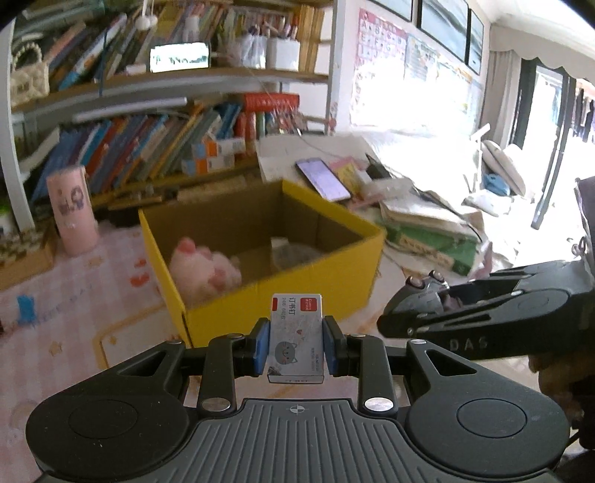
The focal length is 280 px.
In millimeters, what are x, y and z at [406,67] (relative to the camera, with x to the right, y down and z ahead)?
(681, -1200, 1369)

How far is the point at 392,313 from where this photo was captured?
0.626ft

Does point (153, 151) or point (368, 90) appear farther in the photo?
point (368, 90)

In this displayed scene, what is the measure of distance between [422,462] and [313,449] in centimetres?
2.2

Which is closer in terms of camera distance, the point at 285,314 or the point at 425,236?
the point at 285,314

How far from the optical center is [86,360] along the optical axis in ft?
0.817

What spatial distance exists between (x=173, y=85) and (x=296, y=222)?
0.577 m

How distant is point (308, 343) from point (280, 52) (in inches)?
30.45

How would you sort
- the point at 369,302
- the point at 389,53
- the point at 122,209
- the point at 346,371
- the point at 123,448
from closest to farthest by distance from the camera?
the point at 123,448 → the point at 346,371 → the point at 369,302 → the point at 122,209 → the point at 389,53

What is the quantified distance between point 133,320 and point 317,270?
255 mm

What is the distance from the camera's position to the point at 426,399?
5.8 centimetres

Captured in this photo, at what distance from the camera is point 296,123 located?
0.840m

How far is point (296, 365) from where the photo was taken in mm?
130

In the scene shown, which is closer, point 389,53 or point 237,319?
point 237,319

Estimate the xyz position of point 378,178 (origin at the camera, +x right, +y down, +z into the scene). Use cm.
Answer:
(19.8, -19.6, 66.3)

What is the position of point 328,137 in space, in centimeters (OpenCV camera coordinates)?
(8.2, -33.8, 74.1)

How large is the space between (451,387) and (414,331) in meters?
0.113

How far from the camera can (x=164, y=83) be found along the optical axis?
55.1cm

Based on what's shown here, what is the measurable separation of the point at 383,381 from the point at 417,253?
454 mm

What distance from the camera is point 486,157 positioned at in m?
2.267

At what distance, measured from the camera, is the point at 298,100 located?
0.853 m

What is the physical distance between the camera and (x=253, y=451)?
0.045m

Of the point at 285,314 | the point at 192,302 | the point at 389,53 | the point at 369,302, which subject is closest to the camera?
the point at 285,314
